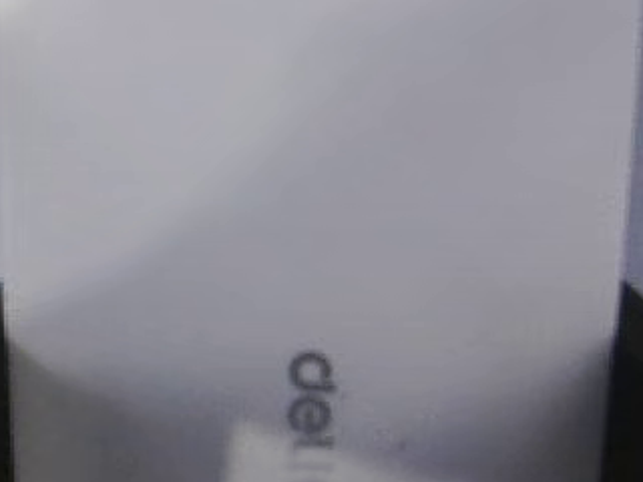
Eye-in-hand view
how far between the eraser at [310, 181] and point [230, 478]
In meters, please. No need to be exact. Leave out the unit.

0.03

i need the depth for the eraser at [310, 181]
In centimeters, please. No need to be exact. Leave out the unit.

9

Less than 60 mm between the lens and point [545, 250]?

No.

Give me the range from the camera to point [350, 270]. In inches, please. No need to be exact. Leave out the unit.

4

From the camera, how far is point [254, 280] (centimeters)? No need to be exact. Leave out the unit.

10

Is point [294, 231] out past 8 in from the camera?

No.

